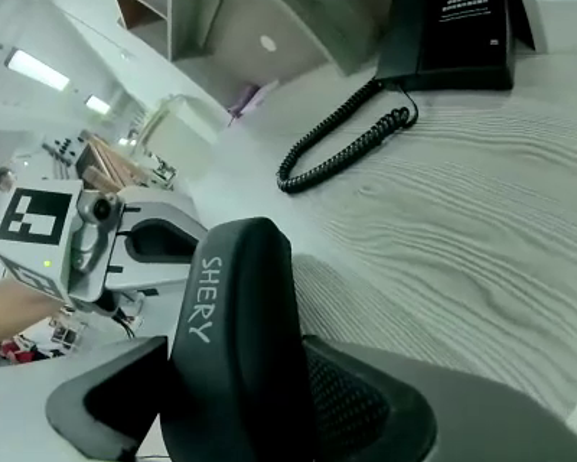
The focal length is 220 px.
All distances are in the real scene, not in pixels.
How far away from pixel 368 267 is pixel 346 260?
16 millimetres

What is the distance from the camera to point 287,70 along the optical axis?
21.71 inches

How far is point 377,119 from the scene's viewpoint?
0.655ft

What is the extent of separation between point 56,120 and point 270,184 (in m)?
4.111

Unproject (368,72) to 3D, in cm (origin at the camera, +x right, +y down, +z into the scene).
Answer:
(11.8, -21.0, 26.3)

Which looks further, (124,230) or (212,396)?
(124,230)

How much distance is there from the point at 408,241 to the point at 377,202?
39 millimetres

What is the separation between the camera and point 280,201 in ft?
0.762

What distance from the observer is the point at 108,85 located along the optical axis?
9.072 feet

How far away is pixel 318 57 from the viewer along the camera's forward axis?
0.439m

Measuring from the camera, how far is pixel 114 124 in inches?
125.01

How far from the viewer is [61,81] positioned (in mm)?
1463

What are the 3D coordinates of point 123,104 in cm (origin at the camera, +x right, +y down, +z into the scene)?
(-306.2, -253.5, 309.2)

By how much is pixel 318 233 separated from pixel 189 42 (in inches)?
33.83

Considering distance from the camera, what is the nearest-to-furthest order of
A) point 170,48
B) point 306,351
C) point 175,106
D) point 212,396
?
point 212,396, point 306,351, point 170,48, point 175,106

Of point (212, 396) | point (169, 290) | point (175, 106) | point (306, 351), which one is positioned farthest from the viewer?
point (175, 106)

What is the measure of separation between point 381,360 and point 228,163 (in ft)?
1.530

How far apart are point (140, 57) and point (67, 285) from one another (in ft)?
5.743

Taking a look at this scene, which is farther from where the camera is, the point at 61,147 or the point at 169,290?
the point at 61,147

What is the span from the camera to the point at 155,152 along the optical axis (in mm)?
1128

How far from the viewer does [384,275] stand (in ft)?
0.399

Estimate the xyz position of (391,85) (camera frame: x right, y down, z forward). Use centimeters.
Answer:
(10.6, -13.7, 18.9)

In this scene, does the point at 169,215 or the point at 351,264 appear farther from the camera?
the point at 169,215
